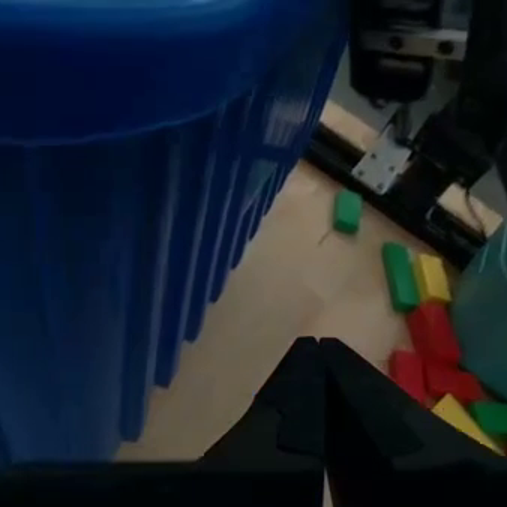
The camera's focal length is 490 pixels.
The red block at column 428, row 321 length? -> The length of the red block at column 428, row 321 is about 6.4 cm.
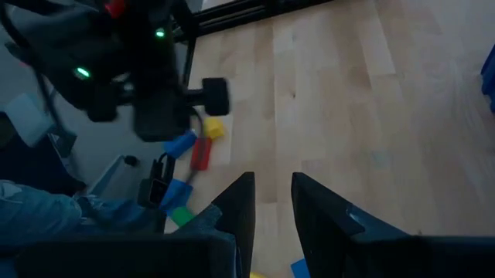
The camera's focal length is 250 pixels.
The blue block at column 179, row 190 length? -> The length of the blue block at column 179, row 190 is about 5.8 cm.
